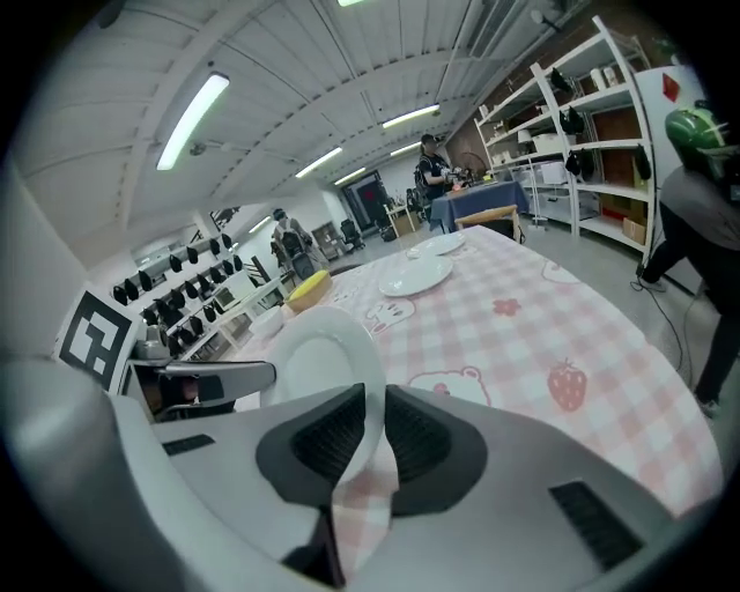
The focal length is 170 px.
How far from the camera would you say pixel (491, 280) is in cm?
23.8
Distance from camera: which is greater, pixel (312, 335) or pixel (248, 185)?
pixel (248, 185)
Pixel (335, 137) is how far from pixel (491, 280) in cm?
470.2
farther from camera: pixel (481, 211) or pixel (505, 371)?
pixel (481, 211)
Looking at this photo, what's the depth of pixel (468, 293) in cm?
23.9
What's the depth of pixel (335, 137) in this frame in cm?
305.9
how far is it pixel (481, 211) to pixel (248, 185)
(in cm)
459.9
Distance between pixel (468, 293) and pixel (312, 335) please
(in cm)
21.9
